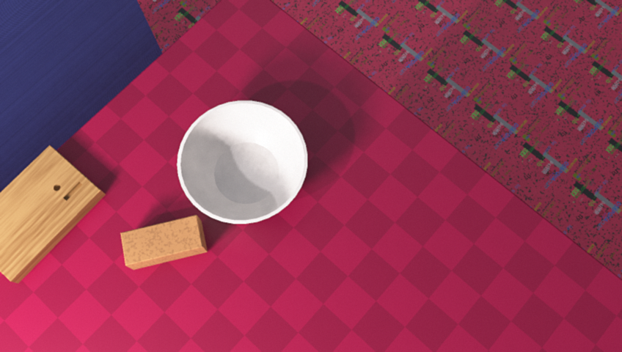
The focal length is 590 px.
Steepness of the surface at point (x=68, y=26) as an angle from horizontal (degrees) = 90 deg
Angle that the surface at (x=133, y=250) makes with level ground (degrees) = 0 deg
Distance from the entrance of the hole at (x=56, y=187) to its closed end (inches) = 0.2 inches
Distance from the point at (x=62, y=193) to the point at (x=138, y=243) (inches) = 3.8 inches
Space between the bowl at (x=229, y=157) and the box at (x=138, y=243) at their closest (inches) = 0.4 inches
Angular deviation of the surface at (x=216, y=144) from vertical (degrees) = 46 deg
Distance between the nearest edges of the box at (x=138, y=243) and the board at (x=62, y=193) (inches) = 1.9 inches
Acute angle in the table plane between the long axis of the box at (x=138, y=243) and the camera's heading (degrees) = 76 deg
